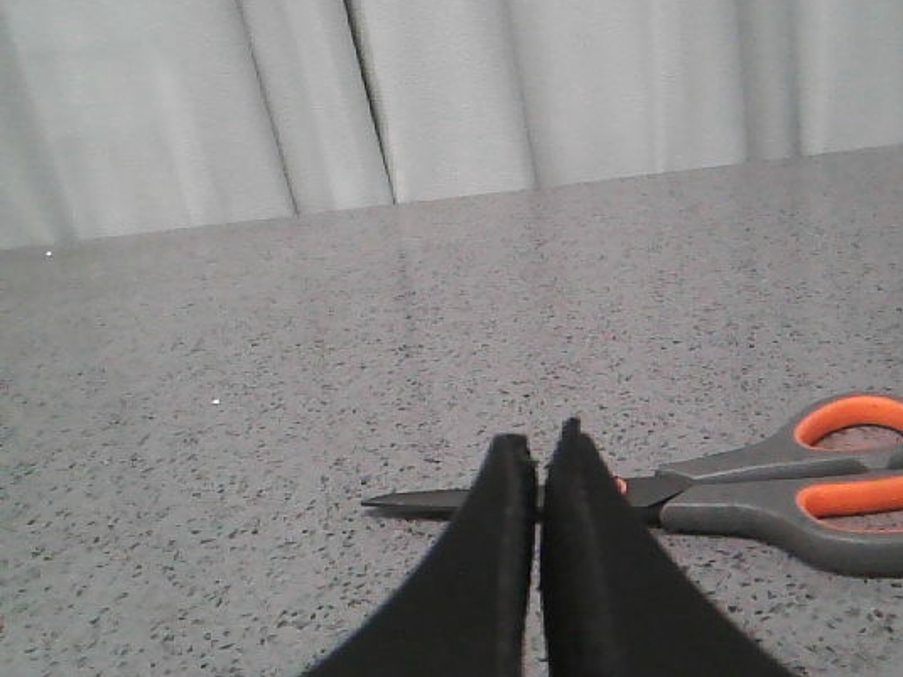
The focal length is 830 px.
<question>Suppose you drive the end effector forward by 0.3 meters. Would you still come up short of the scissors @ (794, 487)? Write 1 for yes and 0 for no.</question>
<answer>0</answer>
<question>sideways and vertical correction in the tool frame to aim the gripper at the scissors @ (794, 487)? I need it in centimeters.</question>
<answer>7.7 centimeters right; 7.9 centimeters down</answer>
